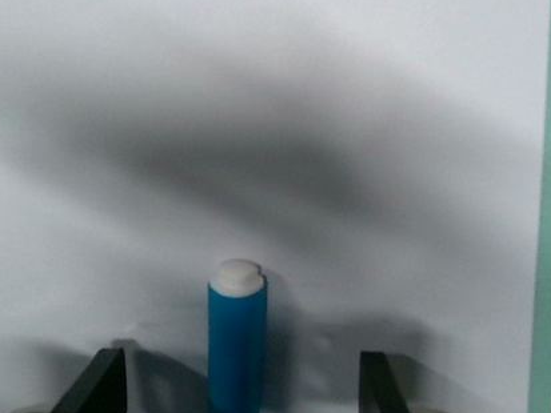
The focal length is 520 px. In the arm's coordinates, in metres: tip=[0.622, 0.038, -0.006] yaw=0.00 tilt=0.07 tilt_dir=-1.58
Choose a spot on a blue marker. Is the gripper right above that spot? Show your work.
Blue marker: at (234, 384)
Where the gripper would land: (246, 373)
Error right in the image ≈ -0.002 m
Error up in the image ≈ 0.007 m, after correcting for the viewing angle (in raw pixels, the point is below the landing spot)
Image right, in the arm's axes = (cos(yaw), sin(yaw)) = (cos(0.00), sin(0.00)) = (1.000, 0.000)
Image up, in the arm's axes = (-sin(yaw), cos(yaw)) = (0.000, 1.000)
Move = error right × image right + error up × image up = -0.002 × (1.000, 0.000) + 0.007 × (0.000, 1.000) = (-0.002, 0.007) m
Target = tip + move = (0.622, 0.038) + (-0.002, 0.007) = (0.620, 0.045) m
Length of the move = √((-0.002)² + 0.007²) = 0.007 m
Lined up (within 0.02 m)? 0.007 < 0.02, so yes
